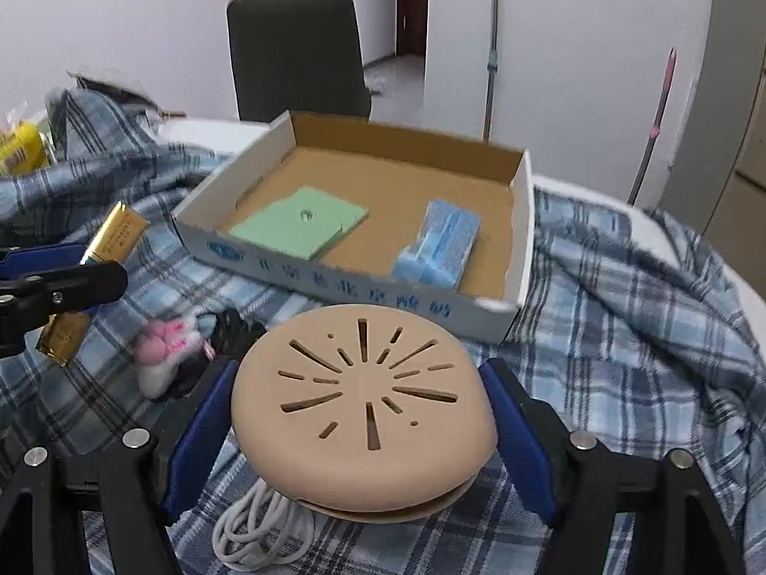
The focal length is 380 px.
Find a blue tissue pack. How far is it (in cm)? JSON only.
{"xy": [441, 243], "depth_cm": 24.1}
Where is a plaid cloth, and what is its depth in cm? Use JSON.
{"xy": [635, 343], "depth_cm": 20.8}
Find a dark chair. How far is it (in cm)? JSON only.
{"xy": [294, 51], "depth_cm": 92.3}
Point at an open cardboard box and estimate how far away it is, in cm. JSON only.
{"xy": [331, 280], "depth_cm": 22.8}
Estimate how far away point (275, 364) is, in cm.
11.1
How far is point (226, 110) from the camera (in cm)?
209.9
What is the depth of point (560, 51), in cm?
95.3
